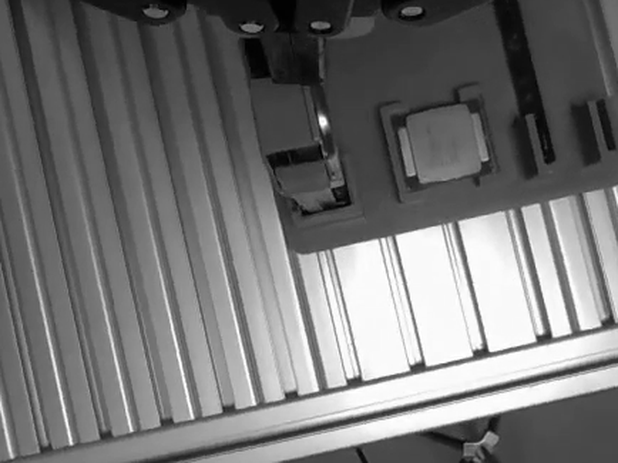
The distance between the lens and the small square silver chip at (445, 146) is 31.8 centimeters.
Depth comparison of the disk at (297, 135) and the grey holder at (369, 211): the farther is the grey holder.
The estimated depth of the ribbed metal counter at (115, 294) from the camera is 35.7 centimeters.
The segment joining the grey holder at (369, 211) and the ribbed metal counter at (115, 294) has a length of 16.7 centimeters.
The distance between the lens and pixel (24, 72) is 36.9 centimeters.
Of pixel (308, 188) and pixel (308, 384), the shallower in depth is pixel (308, 188).
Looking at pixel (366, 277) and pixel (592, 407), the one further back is pixel (592, 407).
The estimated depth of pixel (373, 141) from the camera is 33.4 centimeters.
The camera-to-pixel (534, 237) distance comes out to 33.1 centimeters.
